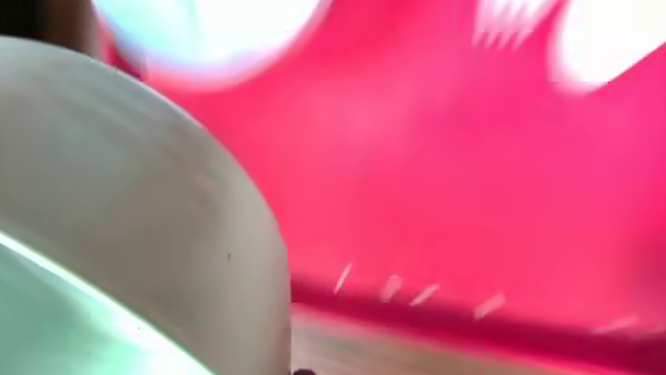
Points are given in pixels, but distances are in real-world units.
Query: Measure the straight-line distance from point (194, 83) to point (572, 160). No need to be exact.
Result: My estimate is 19 centimeters.
Query: dist point (91, 37) to point (403, 76)? No need to be exact.
Result: Somewhere around 18 centimeters.
Query: does point (531, 212) sit closer to the lens than point (194, 83) does
Answer yes or no.
Result: Yes.
Query: If I'm looking through this camera, how far away is point (649, 365)? No need to be exact.
Result: 22 centimeters or so.
Query: What depth would a depth sensor at the camera report for point (572, 160)? No need to be exact.
Result: Roughly 22 centimeters.
